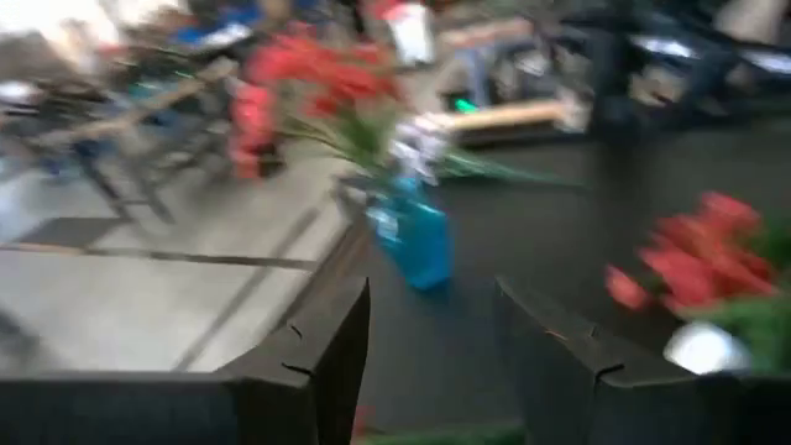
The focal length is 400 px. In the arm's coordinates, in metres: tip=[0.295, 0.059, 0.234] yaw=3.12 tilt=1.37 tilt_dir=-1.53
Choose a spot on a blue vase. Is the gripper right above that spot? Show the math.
Blue vase: pixel (408, 221)
Spot straight below the gripper: below the image
Gap right in the image ≈ -0.046 m
Gap up in the image ≈ 0.293 m
Image right, in the arm's axes = (cos(yaw), sin(yaw)) = (cos(3.12), sin(3.12)) = (-1.000, 0.022)
Image up, in the arm's axes = (-sin(yaw), cos(yaw)) = (-0.022, -1.000)
Move = gap right × image right + gap up × image up = -0.046 × (-1.000, 0.022) + 0.293 × (-0.022, -1.000) = (0.040, -0.294) m
Goal = tip + move = (0.295, 0.059) + (0.040, -0.294) = (0.335, -0.235) m
Length of the move = √(0.040² + (-0.294)²) = 0.297 m
Lined up (within 0.02 m)? 0.297 ≥ 0.02, so no
